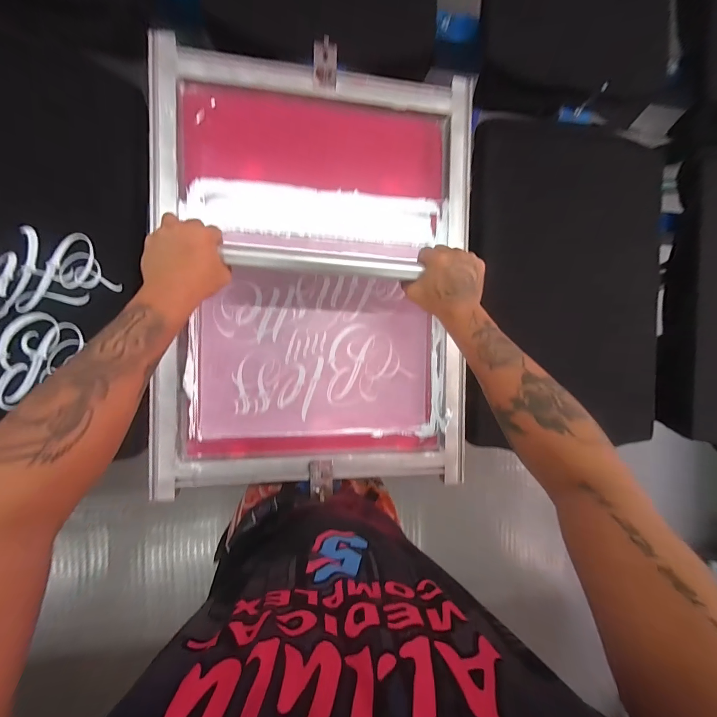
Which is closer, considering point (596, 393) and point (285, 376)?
point (285, 376)

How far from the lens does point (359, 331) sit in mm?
575

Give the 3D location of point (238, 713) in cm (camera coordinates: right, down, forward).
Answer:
(-6.7, 20.0, 17.7)

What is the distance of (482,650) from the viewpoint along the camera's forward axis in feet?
0.678

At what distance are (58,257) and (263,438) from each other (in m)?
0.433

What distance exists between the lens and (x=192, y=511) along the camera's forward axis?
1409mm

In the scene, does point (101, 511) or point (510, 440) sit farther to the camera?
point (101, 511)

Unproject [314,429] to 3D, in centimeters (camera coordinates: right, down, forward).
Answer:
(-7.9, 12.7, 56.5)

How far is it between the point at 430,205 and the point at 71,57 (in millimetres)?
685

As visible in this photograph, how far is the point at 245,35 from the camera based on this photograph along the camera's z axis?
555 millimetres

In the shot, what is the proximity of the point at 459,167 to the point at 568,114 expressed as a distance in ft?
0.963

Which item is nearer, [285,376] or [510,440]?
[510,440]

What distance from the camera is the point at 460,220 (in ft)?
1.858

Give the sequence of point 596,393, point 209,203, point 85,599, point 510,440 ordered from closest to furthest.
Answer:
point 510,440, point 209,203, point 596,393, point 85,599

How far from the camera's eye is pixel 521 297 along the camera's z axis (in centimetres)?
81.4

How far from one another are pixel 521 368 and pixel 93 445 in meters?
0.444

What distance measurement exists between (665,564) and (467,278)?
336mm

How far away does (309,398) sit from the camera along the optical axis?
0.564 m

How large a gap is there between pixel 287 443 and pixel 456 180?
1.836 ft

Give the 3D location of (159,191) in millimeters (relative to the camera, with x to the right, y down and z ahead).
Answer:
(-313, -262, 494)

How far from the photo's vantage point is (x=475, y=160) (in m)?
0.639

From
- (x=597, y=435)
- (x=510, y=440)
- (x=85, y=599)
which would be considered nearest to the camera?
(x=597, y=435)

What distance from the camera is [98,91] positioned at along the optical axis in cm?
58.6
